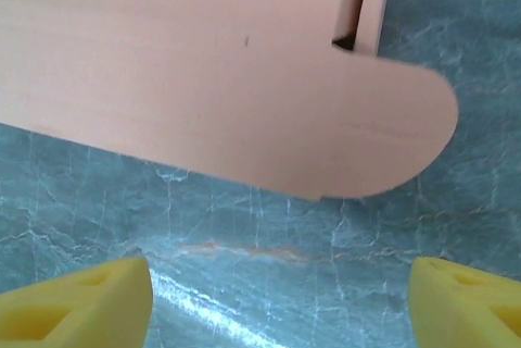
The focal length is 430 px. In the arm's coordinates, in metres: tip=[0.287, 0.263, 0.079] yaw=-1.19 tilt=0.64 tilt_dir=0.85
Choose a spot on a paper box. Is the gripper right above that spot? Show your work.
Paper box: at (224, 79)
Spot straight below the gripper: (335, 232)
Offset right in the picture ≈ -0.023 m
Offset up in the picture ≈ 0.048 m
Picture right, in the arm's axes = (cos(yaw), sin(yaw)) = (cos(-1.19), sin(-1.19)) = (0.372, -0.928)
Picture up, in the arm's axes = (-sin(yaw), cos(yaw)) = (0.928, 0.372)
Move = offset right * picture right + offset up * picture up = -0.023 * (0.372, -0.928) + 0.048 * (0.928, 0.372) = (0.036, 0.039) m
Goal = tip + move = (0.287, 0.263) + (0.036, 0.039) = (0.323, 0.302) m
Length of the move = sqrt(0.036^2 + 0.039^2) = 0.053 m
Lined up (within 0.02 m)? 0.053 >= 0.02, so no
